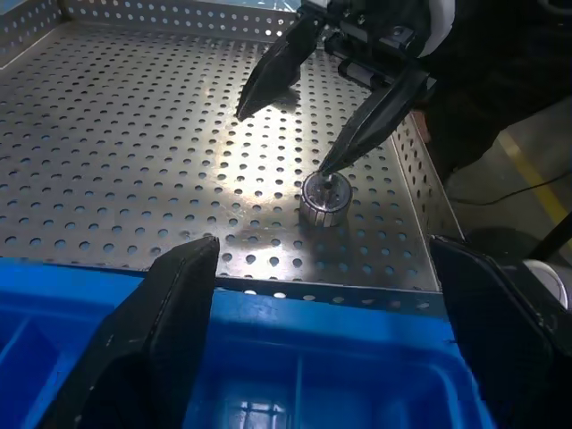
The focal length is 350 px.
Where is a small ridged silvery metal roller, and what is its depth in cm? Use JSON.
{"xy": [326, 192], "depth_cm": 26.2}
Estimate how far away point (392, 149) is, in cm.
33.2
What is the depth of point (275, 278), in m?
0.22
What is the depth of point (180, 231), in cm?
24.1
